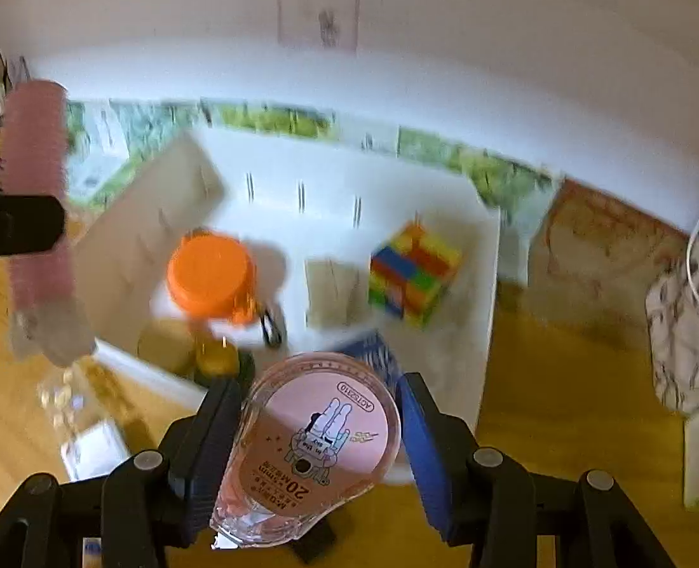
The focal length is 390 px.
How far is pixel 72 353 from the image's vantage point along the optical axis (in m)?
0.11

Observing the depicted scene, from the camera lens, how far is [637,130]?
24.8cm

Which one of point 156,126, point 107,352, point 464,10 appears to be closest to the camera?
point 107,352

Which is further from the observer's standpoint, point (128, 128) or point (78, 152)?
point (78, 152)

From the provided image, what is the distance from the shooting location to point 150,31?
0.31 m

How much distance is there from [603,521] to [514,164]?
0.32 metres

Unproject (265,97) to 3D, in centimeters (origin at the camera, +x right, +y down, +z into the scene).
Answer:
(-8.0, -18.4, 34.9)

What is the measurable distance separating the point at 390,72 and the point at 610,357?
1.083 feet

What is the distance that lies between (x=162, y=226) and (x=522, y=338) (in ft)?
1.19

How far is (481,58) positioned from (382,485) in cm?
32.9

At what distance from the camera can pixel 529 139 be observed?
298mm

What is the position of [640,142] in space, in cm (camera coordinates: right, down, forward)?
(25.4, -12.0, 25.4)

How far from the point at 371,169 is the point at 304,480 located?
11.30 inches

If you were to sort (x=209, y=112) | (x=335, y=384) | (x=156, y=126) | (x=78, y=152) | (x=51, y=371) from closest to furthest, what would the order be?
1. (x=335, y=384)
2. (x=51, y=371)
3. (x=209, y=112)
4. (x=156, y=126)
5. (x=78, y=152)

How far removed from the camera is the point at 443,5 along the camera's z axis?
236mm

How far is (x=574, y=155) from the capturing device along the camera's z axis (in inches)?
11.51

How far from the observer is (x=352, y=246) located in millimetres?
380

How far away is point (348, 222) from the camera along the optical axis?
39.4 cm

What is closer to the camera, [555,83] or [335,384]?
[335,384]

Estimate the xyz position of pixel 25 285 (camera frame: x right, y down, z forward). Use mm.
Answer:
(-110, 1, 100)

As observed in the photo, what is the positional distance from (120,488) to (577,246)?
422 mm

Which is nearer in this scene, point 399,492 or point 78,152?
point 399,492

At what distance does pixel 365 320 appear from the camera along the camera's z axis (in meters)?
0.33
